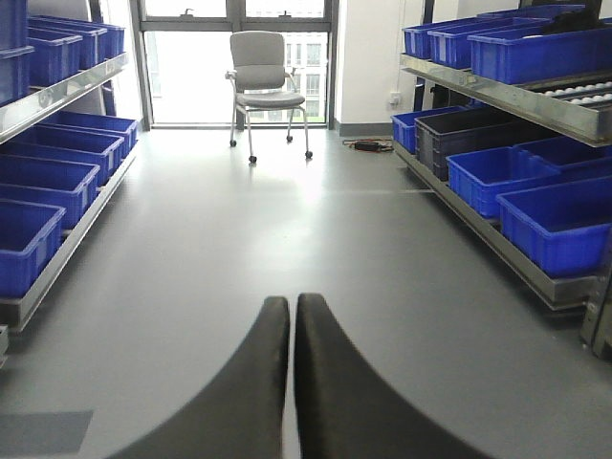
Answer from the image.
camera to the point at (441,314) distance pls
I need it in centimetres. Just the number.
169.6
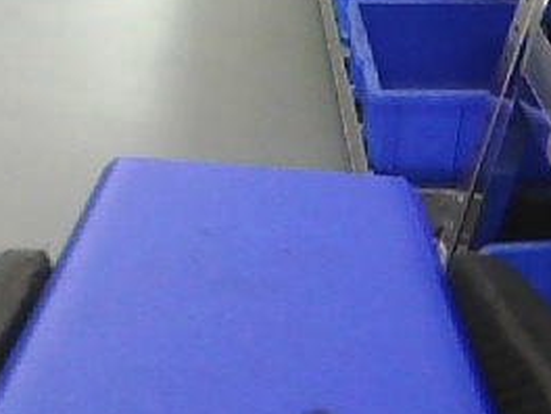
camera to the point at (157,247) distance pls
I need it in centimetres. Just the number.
11.0
